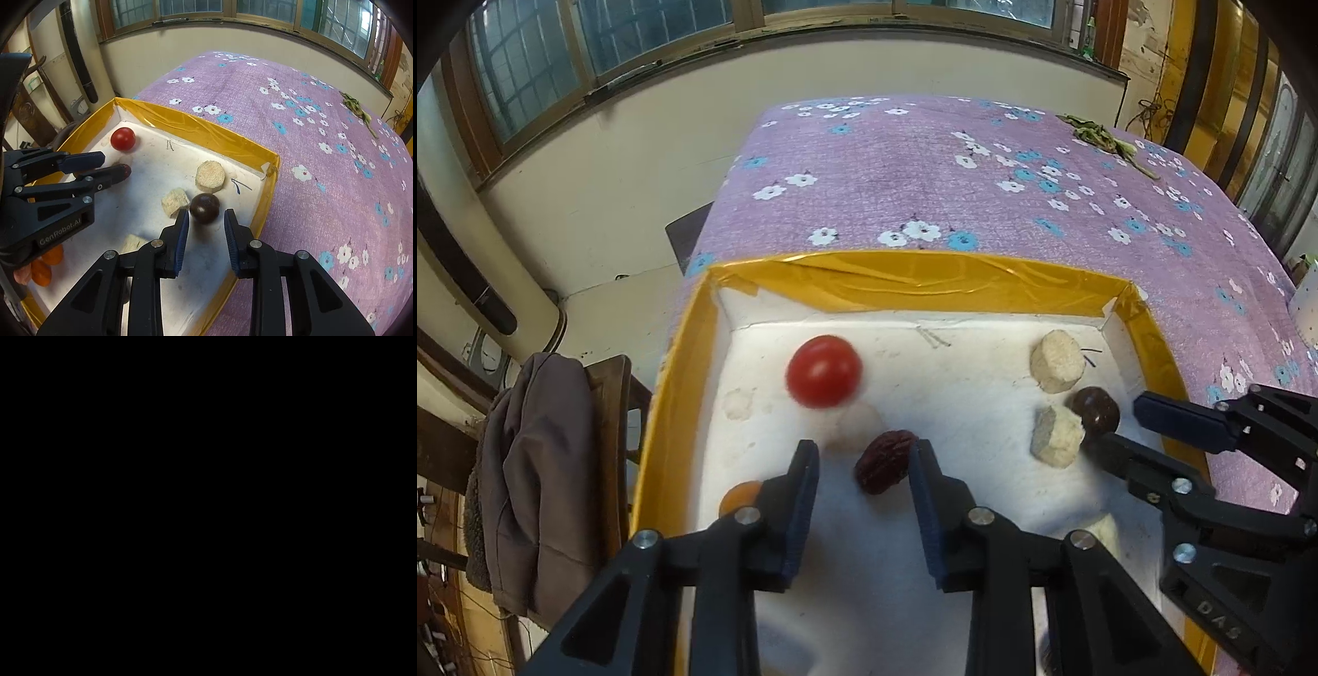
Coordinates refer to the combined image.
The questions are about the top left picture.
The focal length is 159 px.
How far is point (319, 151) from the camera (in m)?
0.186
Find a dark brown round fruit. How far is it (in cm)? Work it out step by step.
Pixel: (204, 208)
Edge pixels: (194, 197), (216, 217)
Span in the image = sqrt((216 - 194)^2 + (217 - 197)^2) = 30 px
Physical span ≈ 2.6 cm
Depth = focal length * physical span / span in the image = 159 * 2.6 / 30 = 13.8 cm
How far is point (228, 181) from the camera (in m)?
0.162
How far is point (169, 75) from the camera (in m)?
0.307
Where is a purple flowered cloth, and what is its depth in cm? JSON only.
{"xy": [323, 168], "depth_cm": 17.0}
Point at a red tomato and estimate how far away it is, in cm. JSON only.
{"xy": [122, 139], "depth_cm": 16.3}
